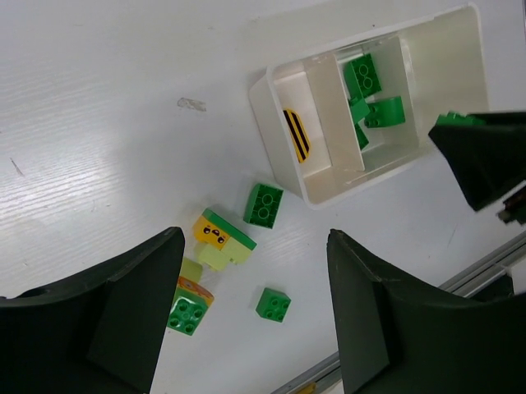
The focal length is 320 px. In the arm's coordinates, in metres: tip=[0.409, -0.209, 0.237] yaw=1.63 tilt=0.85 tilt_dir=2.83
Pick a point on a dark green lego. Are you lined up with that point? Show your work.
Dark green lego: at (386, 114)
Where the gripper would land if it went straight down: (182, 195)
Gap right in the picture ≈ 0.236 m
Gap up in the picture ≈ 0.094 m
Picture right, in the arm's axes = (cos(yaw), sin(yaw)) = (cos(1.63), sin(1.63)) = (-0.059, 0.998)
Picture up, in the arm's axes = (-sin(yaw), cos(yaw)) = (-0.998, -0.059)
Move = gap right * picture right + gap up * picture up = 0.236 * (-0.059, 0.998) + 0.094 * (-0.998, -0.059) = (-0.108, 0.230) m
New position = tip + move = (0.409, -0.209) + (-0.108, 0.230) = (0.301, 0.021) m
Distance to move = sqrt((-0.108)^2 + 0.230^2) = 0.254 m
Lined up (within 0.02 m)? 0.254 >= 0.02, so no
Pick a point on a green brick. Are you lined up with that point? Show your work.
Green brick: at (273, 305)
Where the gripper would land if it went straight down: (182, 195)
Gap right in the picture ≈ 0.103 m
Gap up in the picture ≈ -0.136 m
Picture right, in the arm's axes = (cos(yaw), sin(yaw)) = (cos(1.63), sin(1.63)) = (-0.059, 0.998)
Picture up, in the arm's axes = (-sin(yaw), cos(yaw)) = (-0.998, -0.059)
Move = gap right * picture right + gap up * picture up = 0.103 * (-0.059, 0.998) + (-0.136) * (-0.998, -0.059) = (0.130, 0.111) m
New position = tip + move = (0.409, -0.209) + (0.130, 0.111) = (0.539, -0.098) m
Distance to move = sqrt(0.130^2 + 0.111^2) = 0.171 m
Lined up (within 0.02 m)? 0.171 >= 0.02, so no
